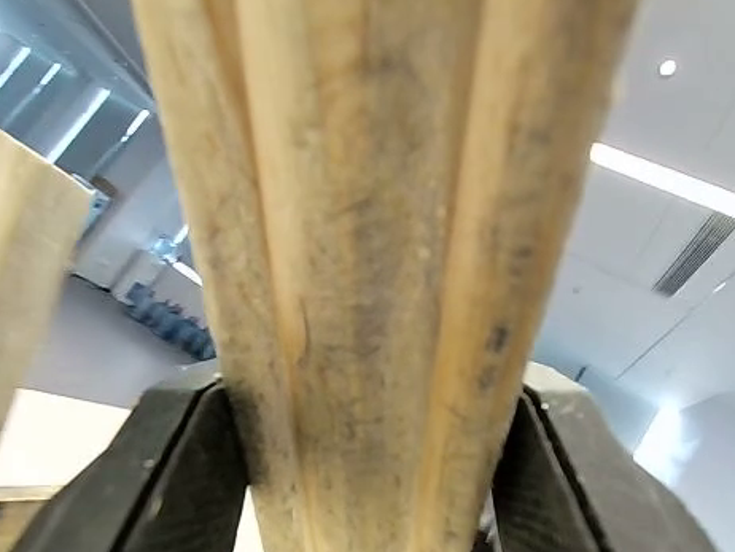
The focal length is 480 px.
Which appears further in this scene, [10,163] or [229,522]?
[10,163]

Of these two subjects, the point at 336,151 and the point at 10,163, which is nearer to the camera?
the point at 336,151

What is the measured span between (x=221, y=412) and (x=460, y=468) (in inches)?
1.46

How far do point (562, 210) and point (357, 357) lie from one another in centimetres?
3.0

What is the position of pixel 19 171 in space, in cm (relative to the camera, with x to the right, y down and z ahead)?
(-8.7, -2.6, 12.8)

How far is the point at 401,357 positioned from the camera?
6.2 centimetres

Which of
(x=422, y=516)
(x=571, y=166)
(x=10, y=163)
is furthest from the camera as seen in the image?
(x=10, y=163)

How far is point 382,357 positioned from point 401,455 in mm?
17

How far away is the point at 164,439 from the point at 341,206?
0.039m

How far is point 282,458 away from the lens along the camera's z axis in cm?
7.4

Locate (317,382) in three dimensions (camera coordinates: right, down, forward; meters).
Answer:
(-0.007, 0.015, 0.066)

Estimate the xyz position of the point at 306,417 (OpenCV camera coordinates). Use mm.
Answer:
(-9, 21, 68)

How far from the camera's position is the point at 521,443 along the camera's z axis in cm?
6.7

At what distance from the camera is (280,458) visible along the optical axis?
0.074m

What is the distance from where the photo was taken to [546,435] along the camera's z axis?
0.062 meters

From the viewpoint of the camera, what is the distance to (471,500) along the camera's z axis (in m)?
0.071

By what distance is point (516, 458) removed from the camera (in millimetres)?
69

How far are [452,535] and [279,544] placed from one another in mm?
33

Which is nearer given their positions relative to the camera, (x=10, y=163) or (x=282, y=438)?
(x=282, y=438)

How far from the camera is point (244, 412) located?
72 millimetres

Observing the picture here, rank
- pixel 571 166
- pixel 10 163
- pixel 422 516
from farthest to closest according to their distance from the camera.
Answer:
pixel 10 163 > pixel 422 516 > pixel 571 166

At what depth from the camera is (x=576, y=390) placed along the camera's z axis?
0.227ft

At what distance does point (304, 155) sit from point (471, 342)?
0.030 metres
